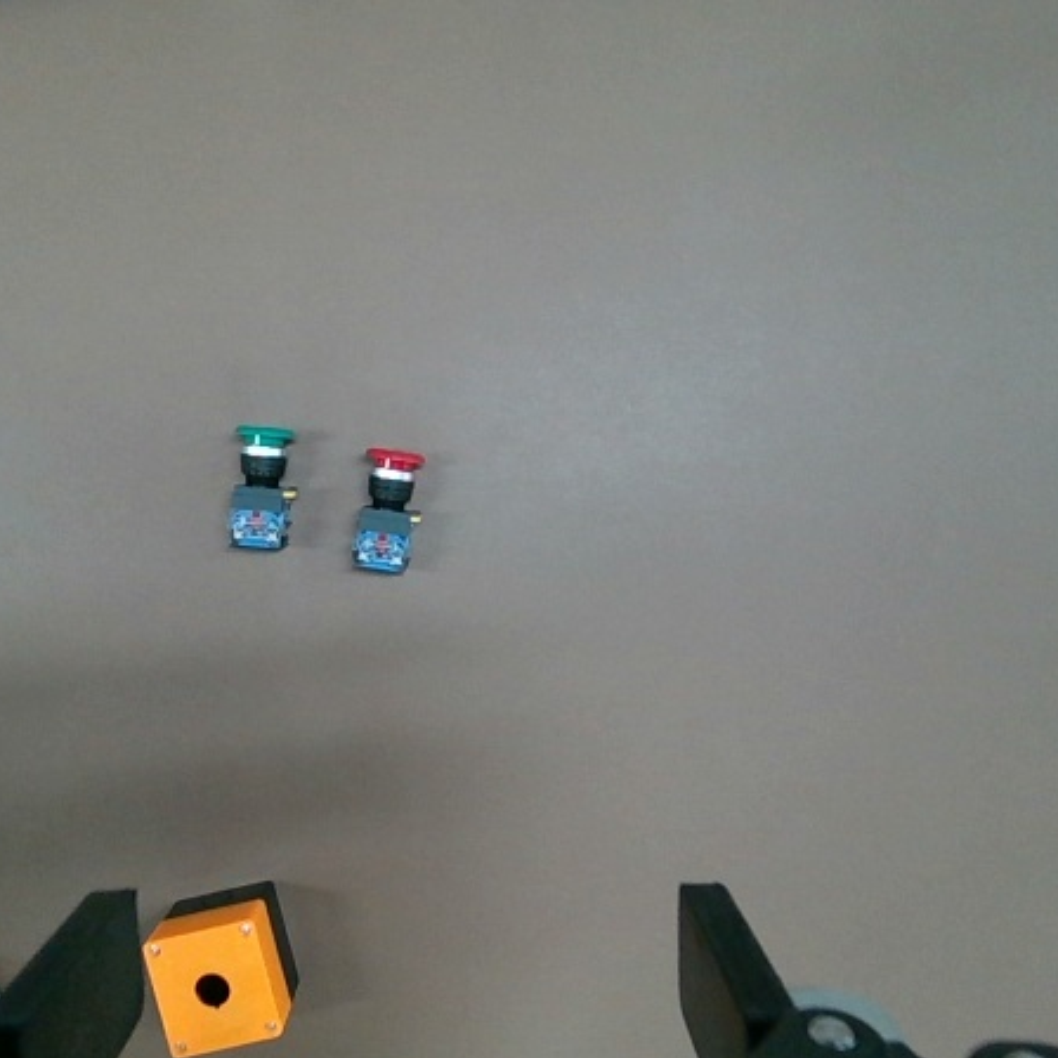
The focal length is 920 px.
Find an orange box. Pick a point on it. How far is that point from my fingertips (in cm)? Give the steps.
Where the fingertips would meet: at (410, 903), depth ≈ 16.4 cm
Orange box: at (216, 969), depth ≈ 56.6 cm
Forward = object depth - fingertip depth = 56.6 - 16.4 = 40.2 cm
Right of the fingertips ≈ -14.8 cm
Down from the fingertips ≈ 18.9 cm
Straight-line distance = sqrt(forward^2 + right^2 + down^2) = sqrt(40.2^2 + (-14.8)^2 + 18.9^2) = 46.8 cm
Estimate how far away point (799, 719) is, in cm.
62.3
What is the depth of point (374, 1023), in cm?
63.7
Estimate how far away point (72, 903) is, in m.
0.629
